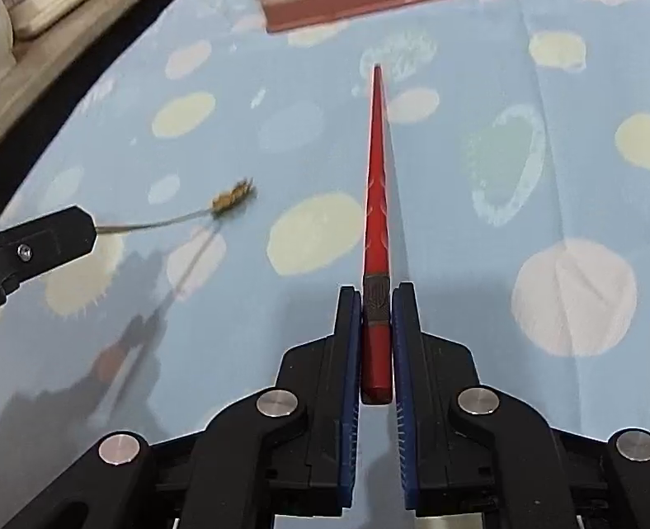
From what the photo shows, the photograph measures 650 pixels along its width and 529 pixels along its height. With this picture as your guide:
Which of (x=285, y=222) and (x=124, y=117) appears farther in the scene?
(x=124, y=117)

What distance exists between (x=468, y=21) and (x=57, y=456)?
13.56 inches

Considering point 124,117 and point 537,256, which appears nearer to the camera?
point 537,256

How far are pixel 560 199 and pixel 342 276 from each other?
0.095 m

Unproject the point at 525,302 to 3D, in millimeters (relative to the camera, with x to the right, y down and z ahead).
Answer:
(71, 15, 173)

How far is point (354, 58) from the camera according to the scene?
31.4 cm

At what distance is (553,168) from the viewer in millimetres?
202

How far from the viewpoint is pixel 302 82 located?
319 millimetres

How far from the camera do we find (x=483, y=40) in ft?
0.908

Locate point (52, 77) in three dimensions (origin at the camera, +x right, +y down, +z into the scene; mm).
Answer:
(-305, -188, 477)

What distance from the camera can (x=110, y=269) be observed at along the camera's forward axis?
0.271 metres

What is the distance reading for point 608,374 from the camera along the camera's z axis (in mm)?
145

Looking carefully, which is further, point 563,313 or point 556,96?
point 556,96

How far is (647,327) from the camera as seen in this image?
0.147 metres

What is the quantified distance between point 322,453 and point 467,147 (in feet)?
0.619

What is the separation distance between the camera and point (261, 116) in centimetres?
31.1

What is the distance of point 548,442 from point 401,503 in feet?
0.311

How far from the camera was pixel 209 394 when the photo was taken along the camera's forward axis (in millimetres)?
199

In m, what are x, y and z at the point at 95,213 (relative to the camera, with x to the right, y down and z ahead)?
(-0.152, -0.028, 0.314)

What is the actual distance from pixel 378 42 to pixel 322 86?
5.1 centimetres

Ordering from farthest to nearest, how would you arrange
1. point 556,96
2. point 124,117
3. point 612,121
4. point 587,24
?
point 124,117, point 587,24, point 556,96, point 612,121

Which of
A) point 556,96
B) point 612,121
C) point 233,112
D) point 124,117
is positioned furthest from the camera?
point 124,117

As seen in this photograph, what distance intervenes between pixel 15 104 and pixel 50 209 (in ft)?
0.625
